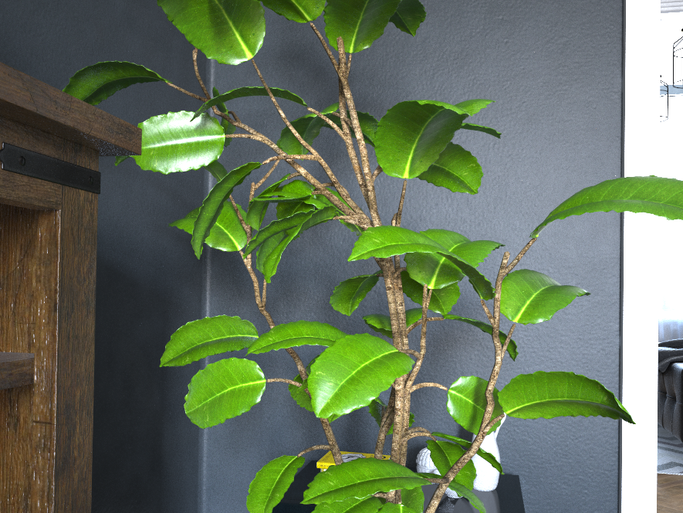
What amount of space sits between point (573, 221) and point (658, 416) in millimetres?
2541

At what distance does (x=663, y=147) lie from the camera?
634 centimetres

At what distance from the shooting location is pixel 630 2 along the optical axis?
211 centimetres

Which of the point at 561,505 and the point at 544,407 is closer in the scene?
the point at 544,407

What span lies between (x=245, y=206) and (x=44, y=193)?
1522 mm

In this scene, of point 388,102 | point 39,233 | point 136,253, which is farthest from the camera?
point 388,102

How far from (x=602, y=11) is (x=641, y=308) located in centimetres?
92

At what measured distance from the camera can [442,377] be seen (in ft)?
7.21

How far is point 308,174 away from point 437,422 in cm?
125

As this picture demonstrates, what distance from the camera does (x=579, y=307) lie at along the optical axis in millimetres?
2124

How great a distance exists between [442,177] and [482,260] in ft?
1.02

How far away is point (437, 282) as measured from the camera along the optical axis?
3.70 ft

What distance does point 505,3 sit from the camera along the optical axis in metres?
2.22

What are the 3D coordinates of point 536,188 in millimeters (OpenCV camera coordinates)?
(615, -215, 2170)

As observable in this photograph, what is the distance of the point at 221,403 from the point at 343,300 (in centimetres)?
33

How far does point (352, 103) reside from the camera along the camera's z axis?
1.19 meters

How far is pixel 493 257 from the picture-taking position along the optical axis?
2.19 metres

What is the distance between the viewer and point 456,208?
7.28 ft

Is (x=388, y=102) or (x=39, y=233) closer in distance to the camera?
(x=39, y=233)

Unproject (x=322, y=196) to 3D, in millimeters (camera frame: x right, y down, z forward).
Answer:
(-35, -113, 1300)

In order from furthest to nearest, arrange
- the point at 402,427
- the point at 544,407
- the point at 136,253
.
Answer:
the point at 136,253 > the point at 402,427 > the point at 544,407

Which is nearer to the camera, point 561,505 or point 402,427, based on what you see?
point 402,427

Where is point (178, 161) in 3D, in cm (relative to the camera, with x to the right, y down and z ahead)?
(-30, -17, 126)
